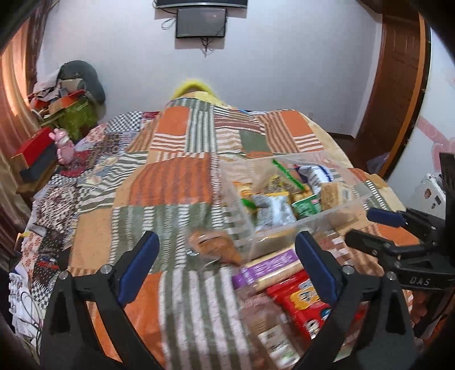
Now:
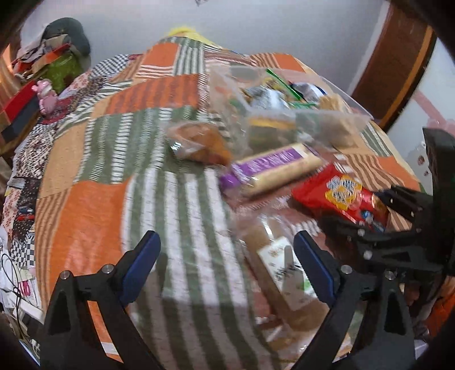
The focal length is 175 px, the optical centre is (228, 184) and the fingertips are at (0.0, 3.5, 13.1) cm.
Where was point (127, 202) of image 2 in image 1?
[161, 295]
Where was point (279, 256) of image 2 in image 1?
[273, 337]
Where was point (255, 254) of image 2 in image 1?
[256, 337]
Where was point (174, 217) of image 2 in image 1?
[198, 307]
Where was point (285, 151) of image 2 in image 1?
[285, 252]
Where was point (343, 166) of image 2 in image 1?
[339, 250]
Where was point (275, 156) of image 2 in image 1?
[276, 258]
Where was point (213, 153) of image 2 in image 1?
[226, 258]
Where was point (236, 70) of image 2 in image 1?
[244, 166]
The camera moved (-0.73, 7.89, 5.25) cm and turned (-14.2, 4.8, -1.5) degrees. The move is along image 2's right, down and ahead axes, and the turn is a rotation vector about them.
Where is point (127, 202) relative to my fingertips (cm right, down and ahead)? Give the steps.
Same point in image 1: (161, 295)
Lens distortion: too large to triangulate
Estimated depth ~ 15.5 cm
Right of the camera ~ -10.2 cm
Down from the camera ~ 1.8 cm
From the fingertips = (right, down, depth) - fingertips = (-10.2, 1.8, 15.5) - (0.0, 3.5, 13.1) = (-10.2, -1.7, 2.4) cm
Would the fingertips close on that exact spot? no
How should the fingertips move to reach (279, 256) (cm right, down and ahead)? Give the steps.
Same point in image 1: (273, 337)
Lens distortion: too large to triangulate
Estimated depth ~ 12.2 cm
Right of the camera ~ 3.9 cm
Down from the camera ~ 5.6 cm
From the fingertips = (right, down, depth) - fingertips = (3.9, 5.6, 12.2) - (0.0, 3.5, 13.1) = (3.9, 2.1, -0.9) cm
Would the fingertips close on that exact spot? maybe
